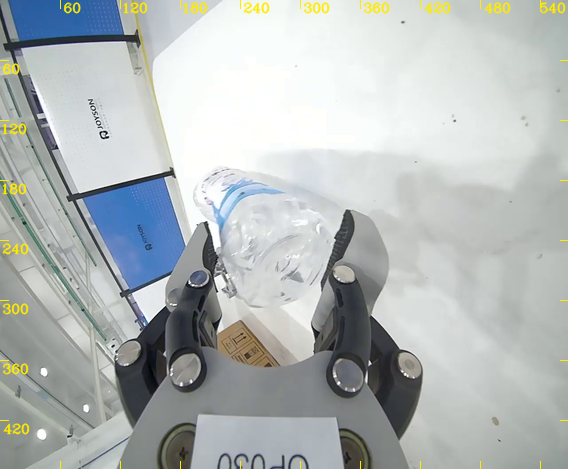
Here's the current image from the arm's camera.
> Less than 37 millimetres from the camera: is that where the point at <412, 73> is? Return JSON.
{"value": false}
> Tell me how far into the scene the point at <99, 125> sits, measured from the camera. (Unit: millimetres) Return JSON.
{"value_mm": 2161}
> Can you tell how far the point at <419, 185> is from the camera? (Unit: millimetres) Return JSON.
{"value_mm": 91}
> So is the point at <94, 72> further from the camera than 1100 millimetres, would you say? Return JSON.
{"value": true}
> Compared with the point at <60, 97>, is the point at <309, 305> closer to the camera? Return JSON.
{"value": true}
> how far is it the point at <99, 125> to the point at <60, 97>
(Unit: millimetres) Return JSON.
{"value_mm": 395}
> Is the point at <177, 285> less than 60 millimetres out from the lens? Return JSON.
{"value": false}
